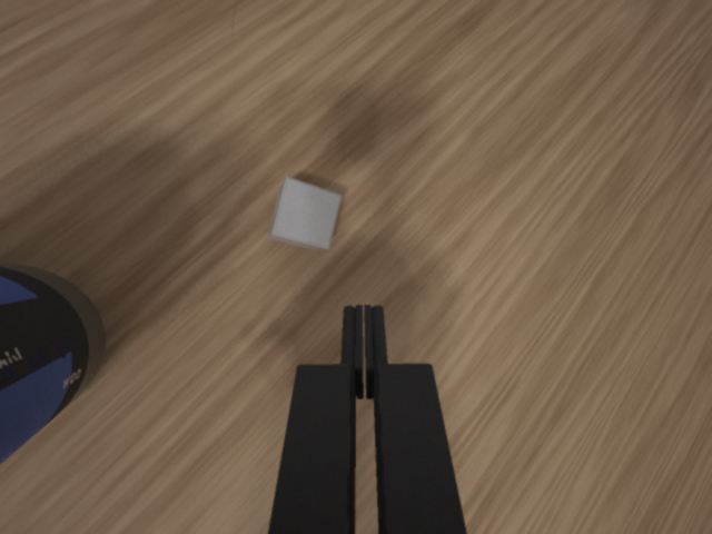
**How far is it from the cube seen at (x=304, y=215) over to the surface at (x=505, y=523)? Tell me briefly.**
Close to 24.4 cm.

**From this vantage point, how far off is the surface at (x=117, y=39)? Tell me briefly.**
About 12.3 cm.

**Which object has the greater depth, the surface at (x=505, y=523) or the cube seen at (x=304, y=215)? Answer in a sentence.**
The surface at (x=505, y=523) is further away.

